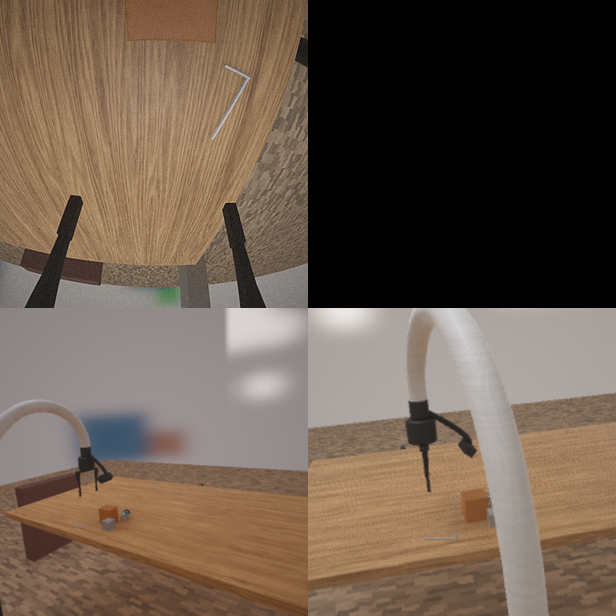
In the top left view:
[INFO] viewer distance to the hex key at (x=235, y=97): 0.18 m.
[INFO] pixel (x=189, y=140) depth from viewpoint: 0.22 m.
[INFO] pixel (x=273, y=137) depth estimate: 1.07 m.
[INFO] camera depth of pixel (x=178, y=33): 0.09 m.
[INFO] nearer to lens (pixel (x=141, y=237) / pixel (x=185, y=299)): Pixel (x=141, y=237).
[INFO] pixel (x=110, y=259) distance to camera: 0.47 m.
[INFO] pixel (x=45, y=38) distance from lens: 0.14 m.
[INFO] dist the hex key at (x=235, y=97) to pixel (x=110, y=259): 0.49 m.
